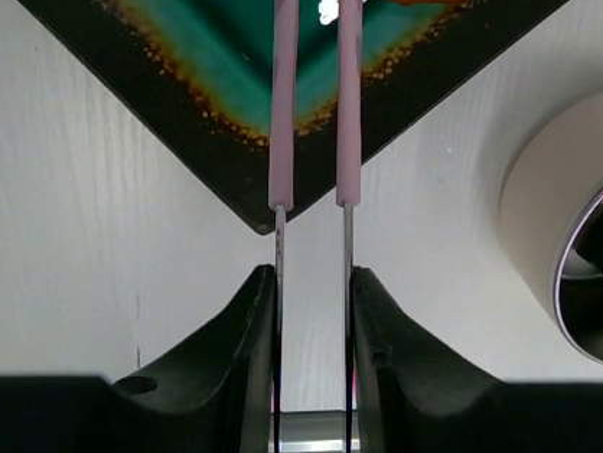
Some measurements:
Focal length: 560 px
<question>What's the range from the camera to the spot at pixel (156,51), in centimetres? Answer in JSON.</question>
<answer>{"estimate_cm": 20.4}</answer>
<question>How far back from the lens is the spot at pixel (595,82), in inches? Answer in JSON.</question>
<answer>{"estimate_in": 9.7}</answer>
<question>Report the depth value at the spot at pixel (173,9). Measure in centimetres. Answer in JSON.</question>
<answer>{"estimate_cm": 20.3}</answer>
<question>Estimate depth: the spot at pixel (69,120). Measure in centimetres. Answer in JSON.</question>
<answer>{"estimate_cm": 23.3}</answer>
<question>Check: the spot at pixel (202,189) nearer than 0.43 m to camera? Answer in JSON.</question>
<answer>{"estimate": true}</answer>
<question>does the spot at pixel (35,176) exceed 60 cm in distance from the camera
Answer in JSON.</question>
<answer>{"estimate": false}</answer>
